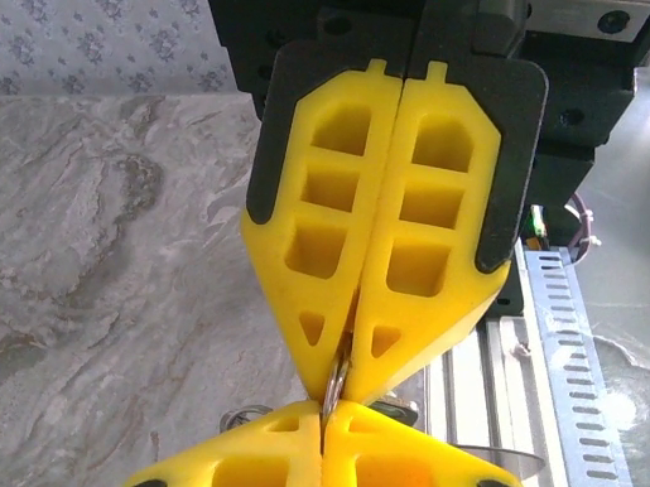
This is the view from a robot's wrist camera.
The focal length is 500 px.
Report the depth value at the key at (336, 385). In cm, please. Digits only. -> 8.8
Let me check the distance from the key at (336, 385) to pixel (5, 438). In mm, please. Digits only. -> 394
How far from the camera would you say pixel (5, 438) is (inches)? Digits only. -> 14.5
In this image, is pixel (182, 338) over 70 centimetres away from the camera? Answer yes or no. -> no
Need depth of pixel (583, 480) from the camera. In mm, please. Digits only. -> 326
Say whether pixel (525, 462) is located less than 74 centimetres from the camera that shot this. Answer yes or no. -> yes
